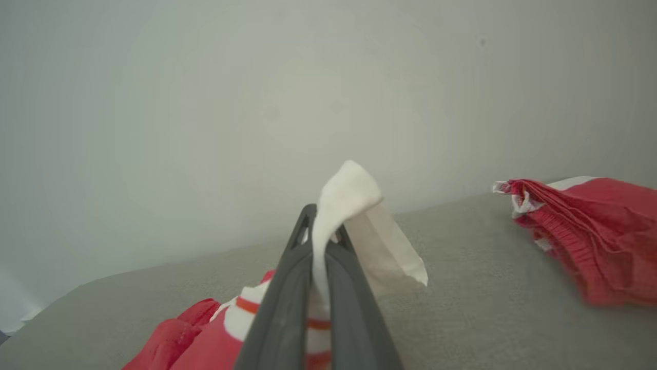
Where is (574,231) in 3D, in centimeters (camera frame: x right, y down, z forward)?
(20.6, 2.3, 20.2)

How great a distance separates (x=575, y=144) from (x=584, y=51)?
0.16 m

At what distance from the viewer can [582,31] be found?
39.3 cm

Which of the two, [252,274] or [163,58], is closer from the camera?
[252,274]

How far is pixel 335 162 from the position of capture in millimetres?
525

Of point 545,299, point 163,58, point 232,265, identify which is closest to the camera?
point 545,299

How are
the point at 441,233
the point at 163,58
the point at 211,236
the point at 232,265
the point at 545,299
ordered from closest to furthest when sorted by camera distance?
the point at 545,299, the point at 441,233, the point at 232,265, the point at 163,58, the point at 211,236

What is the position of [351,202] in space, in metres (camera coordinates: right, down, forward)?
(0.009, -0.001, 0.097)

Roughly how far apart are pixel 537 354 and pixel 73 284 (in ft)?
3.69

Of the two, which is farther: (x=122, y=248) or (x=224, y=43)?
(x=122, y=248)

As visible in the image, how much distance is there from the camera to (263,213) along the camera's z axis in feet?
1.94

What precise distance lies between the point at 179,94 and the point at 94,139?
254mm

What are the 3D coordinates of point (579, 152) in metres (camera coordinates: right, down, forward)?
(0.485, -0.098, 0.465)

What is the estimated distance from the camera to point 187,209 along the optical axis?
60.9cm

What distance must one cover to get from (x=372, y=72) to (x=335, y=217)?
445mm

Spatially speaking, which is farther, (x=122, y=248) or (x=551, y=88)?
(x=122, y=248)

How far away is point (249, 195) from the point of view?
22.68 inches

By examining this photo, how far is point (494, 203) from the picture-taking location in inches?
13.87

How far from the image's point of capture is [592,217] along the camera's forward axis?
0.629 ft

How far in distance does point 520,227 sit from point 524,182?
0.241 ft

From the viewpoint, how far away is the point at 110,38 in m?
0.48

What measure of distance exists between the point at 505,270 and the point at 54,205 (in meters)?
1.00

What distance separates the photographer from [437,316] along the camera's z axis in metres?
0.22
